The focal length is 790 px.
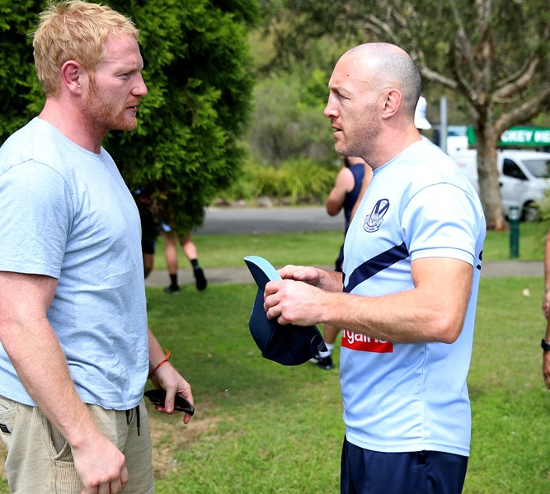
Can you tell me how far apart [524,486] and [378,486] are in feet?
8.78

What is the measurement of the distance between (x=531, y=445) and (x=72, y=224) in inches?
161

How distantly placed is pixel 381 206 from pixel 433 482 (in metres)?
0.84

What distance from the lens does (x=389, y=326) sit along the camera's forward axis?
2.19m

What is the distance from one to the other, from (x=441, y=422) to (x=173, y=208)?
3.56 m

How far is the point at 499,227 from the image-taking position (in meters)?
21.0

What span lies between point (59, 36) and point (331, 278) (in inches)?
48.3

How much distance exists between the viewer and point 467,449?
8.20 ft

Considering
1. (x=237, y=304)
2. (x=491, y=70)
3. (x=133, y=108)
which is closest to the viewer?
(x=133, y=108)

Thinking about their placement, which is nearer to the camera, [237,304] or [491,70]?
[237,304]

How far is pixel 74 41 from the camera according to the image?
7.65 feet

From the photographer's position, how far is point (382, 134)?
249 cm

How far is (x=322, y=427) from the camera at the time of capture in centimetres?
561

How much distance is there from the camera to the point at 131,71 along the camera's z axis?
2.45 meters

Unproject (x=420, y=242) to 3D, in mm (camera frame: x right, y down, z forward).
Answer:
(410, -12, 2231)

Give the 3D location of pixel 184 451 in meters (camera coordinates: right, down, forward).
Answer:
(-0.60, 1.34, 5.19)

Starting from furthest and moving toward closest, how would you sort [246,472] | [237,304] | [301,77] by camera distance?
[301,77]
[237,304]
[246,472]

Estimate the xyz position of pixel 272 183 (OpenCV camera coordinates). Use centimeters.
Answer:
(-10, -260, 3240)

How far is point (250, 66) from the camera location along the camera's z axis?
607 centimetres

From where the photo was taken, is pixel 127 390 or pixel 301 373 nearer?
pixel 127 390

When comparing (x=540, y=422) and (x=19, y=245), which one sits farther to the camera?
(x=540, y=422)

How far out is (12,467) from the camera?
240cm

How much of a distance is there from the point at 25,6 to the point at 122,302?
108 inches
